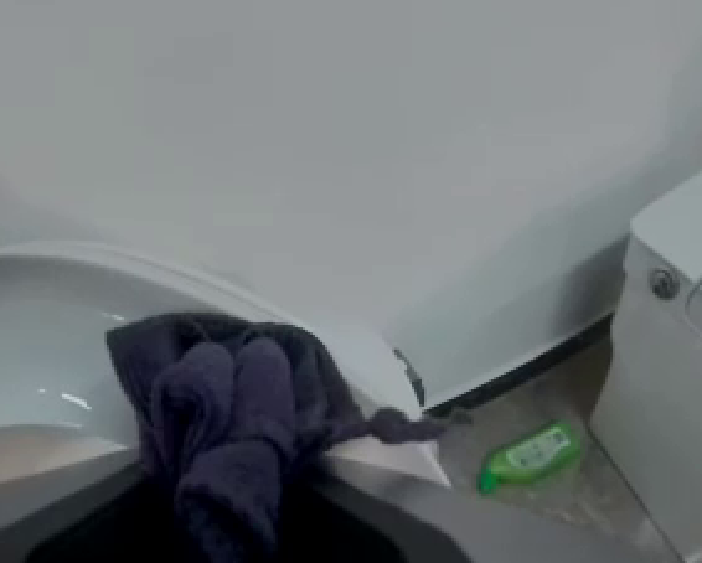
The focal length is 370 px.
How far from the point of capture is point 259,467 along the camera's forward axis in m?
0.082

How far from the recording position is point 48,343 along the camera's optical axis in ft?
0.364

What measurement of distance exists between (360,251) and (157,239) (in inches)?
10.65

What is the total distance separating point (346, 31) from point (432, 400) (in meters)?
0.709

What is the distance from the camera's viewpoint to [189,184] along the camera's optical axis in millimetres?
382

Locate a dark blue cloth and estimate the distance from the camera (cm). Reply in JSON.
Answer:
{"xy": [222, 437], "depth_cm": 8.2}

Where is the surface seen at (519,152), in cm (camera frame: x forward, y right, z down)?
(53.6, 24.7, -17.8)

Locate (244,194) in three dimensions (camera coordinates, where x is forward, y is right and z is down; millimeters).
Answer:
(415, -120, -102)

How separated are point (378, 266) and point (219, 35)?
36.2 centimetres

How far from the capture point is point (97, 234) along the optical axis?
1.188 ft

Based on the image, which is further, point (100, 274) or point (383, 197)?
point (383, 197)

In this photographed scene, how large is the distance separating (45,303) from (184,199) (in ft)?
1.031

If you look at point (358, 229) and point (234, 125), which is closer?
point (234, 125)

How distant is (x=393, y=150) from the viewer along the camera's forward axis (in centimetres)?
45.8

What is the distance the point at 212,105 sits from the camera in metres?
0.346

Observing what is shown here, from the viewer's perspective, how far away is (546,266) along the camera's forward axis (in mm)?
706

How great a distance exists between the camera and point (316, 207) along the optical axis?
0.462 meters

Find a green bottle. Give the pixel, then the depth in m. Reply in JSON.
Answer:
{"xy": [534, 452], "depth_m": 0.781}
